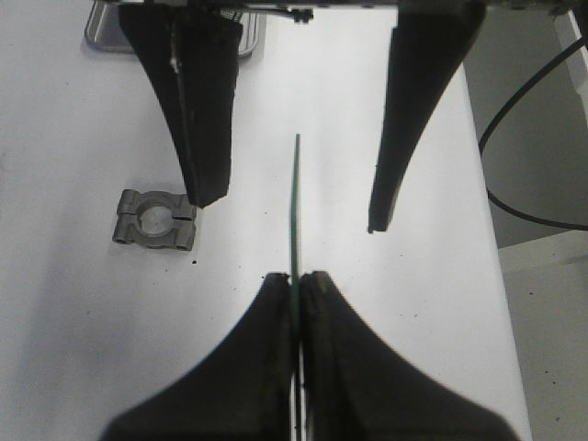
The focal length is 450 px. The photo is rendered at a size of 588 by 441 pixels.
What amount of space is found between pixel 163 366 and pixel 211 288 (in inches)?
2.15

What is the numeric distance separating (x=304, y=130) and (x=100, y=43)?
7.58 inches

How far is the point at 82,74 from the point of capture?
0.38 metres

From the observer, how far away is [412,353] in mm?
288

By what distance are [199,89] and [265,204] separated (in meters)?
0.18

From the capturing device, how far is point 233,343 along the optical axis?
0.280ft

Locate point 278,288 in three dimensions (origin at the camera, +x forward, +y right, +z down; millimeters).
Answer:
(114, -4, 22)

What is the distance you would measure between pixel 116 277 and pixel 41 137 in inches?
5.24

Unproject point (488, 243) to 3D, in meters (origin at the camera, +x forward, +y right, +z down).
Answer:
(0.323, 0.138, 0.031)

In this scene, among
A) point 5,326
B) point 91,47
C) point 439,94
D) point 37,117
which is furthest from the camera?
point 91,47

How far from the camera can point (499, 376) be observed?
0.28 metres

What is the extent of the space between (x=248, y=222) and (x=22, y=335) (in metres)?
0.16

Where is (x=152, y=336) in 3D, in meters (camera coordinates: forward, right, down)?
(0.288, -0.091, 0.087)

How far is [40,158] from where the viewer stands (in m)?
0.34

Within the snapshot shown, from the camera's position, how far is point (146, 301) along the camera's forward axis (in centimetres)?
29.7

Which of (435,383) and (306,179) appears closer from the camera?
(435,383)

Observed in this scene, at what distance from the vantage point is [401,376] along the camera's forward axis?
71 mm

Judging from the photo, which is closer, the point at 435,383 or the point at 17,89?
the point at 435,383

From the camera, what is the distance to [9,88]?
36.9 centimetres

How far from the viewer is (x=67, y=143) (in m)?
0.35

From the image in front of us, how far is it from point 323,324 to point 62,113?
1.122 ft

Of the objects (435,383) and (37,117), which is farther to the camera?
(37,117)

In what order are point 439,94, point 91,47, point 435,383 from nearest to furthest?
point 435,383
point 439,94
point 91,47
